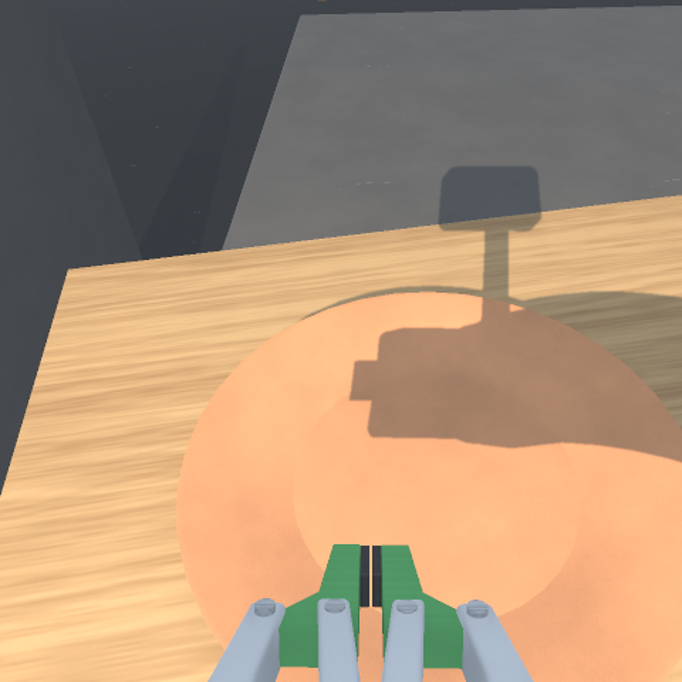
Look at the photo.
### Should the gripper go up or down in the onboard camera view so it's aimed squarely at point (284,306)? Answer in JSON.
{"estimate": "up"}

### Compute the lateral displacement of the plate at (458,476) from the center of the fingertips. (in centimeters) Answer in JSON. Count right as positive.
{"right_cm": 4.5}

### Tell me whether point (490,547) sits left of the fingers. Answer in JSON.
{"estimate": false}

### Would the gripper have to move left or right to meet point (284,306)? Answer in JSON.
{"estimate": "left"}

